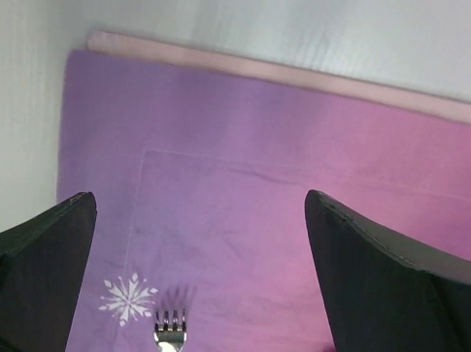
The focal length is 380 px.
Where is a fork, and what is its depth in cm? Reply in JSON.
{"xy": [170, 336], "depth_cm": 27.6}
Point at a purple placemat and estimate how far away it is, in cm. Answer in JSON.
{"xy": [198, 161], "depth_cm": 22.1}
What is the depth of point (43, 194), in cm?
22.8
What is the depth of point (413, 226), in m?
0.248
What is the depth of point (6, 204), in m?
0.230
